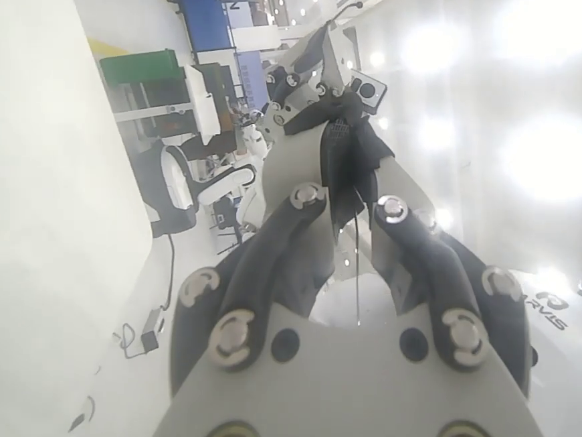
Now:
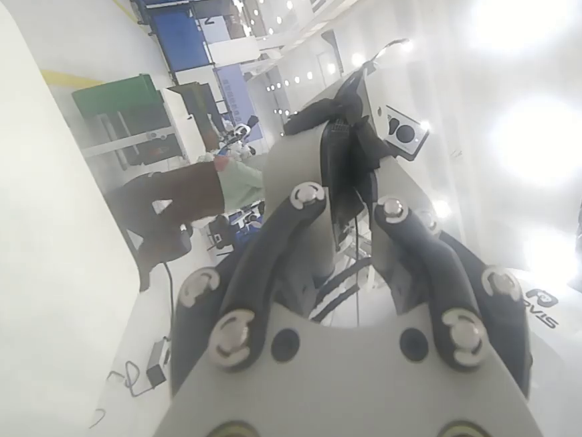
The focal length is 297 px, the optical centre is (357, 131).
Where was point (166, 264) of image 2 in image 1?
[171, 236]
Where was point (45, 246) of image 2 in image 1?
[74, 191]
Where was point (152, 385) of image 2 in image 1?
[145, 349]
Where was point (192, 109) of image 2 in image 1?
[211, 88]
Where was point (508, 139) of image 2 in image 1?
[520, 154]
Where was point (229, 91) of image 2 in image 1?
[246, 77]
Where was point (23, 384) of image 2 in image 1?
[45, 313]
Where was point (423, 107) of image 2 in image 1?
[436, 114]
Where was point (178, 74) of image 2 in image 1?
[200, 54]
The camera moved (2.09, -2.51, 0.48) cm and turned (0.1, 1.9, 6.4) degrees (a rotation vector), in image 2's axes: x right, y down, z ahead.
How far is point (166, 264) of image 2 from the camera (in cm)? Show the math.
In image 1: (171, 236)
Lens distortion: small
Without the rotation = (171, 236) rotated by (-0.1, -1.9, -6.4) degrees = (170, 260)
Parallax in x = 170 - 166 = 4 px, too small to triangulate
Estimated depth ≈ 275.2 cm
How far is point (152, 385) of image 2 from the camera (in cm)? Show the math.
In image 1: (145, 349)
Lens distortion: small
Without the rotation = (145, 349) rotated by (-0.1, -1.9, -6.4) degrees = (156, 378)
Parallax in y = 378 - 385 = -7 px, too small to triangulate
Estimated depth ≈ 184.0 cm
